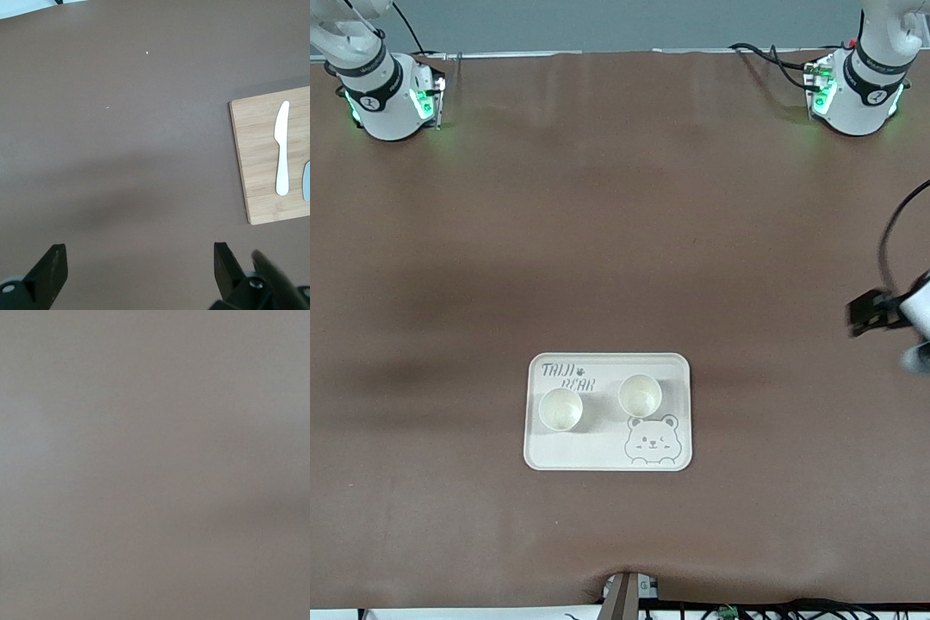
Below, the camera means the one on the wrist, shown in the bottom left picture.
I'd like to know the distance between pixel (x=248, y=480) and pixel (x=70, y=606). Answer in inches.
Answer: about 9.5 inches
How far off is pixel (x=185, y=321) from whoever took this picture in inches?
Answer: about 18.7 inches
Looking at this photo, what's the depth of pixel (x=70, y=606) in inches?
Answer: about 19.4 inches
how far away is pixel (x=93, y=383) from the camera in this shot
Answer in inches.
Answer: about 18.9 inches
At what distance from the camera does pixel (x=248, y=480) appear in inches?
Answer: about 19.1 inches
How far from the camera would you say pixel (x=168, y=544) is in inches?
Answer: about 19.3 inches
